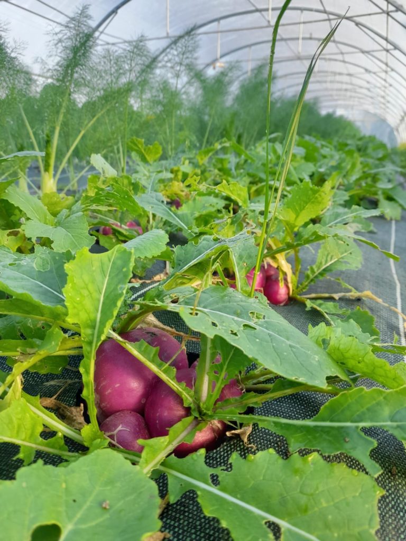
The estimated depth of the purple turnip at <130, 371> from the camera is 403 mm.
